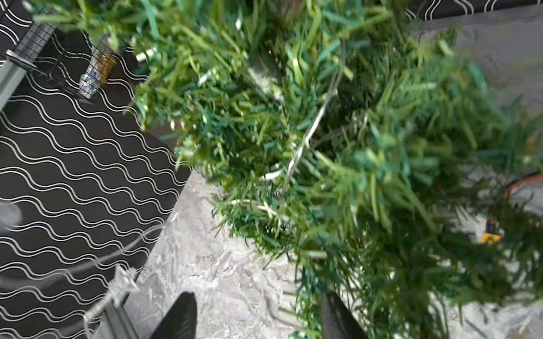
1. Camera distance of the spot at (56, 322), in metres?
0.595
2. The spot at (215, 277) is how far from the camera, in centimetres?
50.2
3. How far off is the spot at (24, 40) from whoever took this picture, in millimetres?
433
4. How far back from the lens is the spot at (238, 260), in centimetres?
48.4
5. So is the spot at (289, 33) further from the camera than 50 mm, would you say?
yes
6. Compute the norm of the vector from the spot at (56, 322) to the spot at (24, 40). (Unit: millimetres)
563
